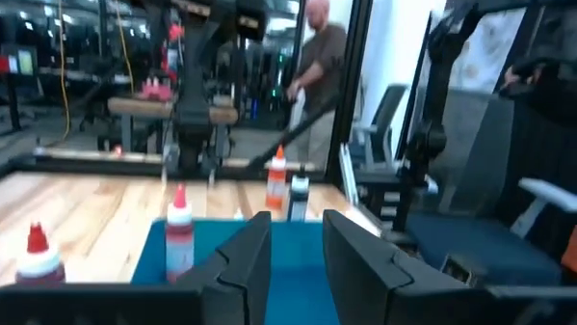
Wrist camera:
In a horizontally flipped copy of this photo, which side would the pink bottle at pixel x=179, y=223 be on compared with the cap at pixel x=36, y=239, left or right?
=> left
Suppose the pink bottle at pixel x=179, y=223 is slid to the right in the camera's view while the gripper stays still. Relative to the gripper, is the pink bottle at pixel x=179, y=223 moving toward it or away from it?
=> toward it
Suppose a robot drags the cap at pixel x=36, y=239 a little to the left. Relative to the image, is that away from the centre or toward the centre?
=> away from the centre
